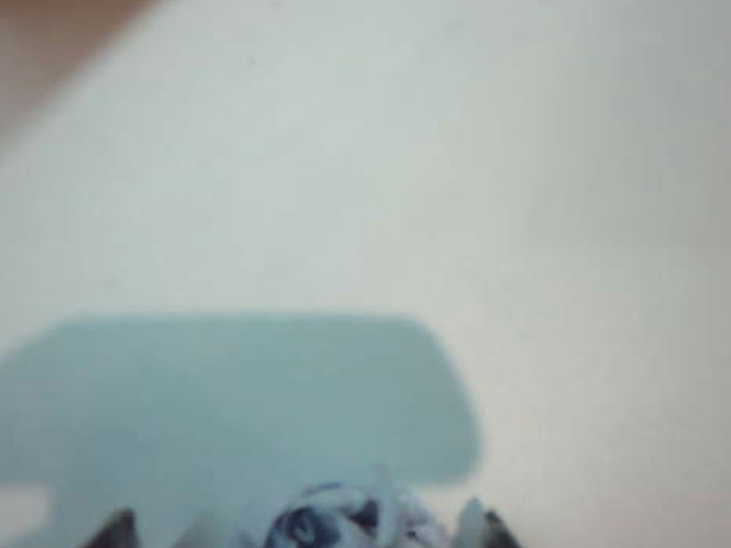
Query: If I'm looking through this camera, how far away is the white tabletop at (x=566, y=162)? Answer in cm. Round it.
Result: The depth at the white tabletop at (x=566, y=162) is 13 cm.
Query: Could you estimate how far point (x=78, y=69) is from the camera? Answer in cm. Round it.
Result: Looking through the camera, point (x=78, y=69) is about 14 cm away.
Query: Please tell me the depth of point (x=661, y=545) as seen from the camera. Answer in cm. Round it.
Result: Point (x=661, y=545) is at a depth of 11 cm.
Query: Please report the distance between the lens and point (x=591, y=318). Answer in cm. Round it.
Result: Point (x=591, y=318) is at a depth of 12 cm.
